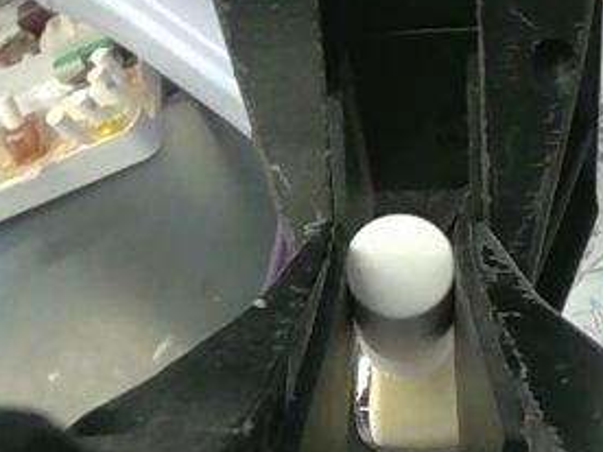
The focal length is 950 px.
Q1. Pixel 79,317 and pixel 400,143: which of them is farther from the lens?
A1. Looks like pixel 79,317.

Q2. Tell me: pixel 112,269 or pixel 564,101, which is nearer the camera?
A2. Pixel 564,101 is nearer.

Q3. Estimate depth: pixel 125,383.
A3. Around 68.9 cm.

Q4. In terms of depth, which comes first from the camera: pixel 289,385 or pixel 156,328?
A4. Pretty sure it's pixel 289,385.

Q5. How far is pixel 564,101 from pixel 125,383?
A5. About 57.2 cm apart.

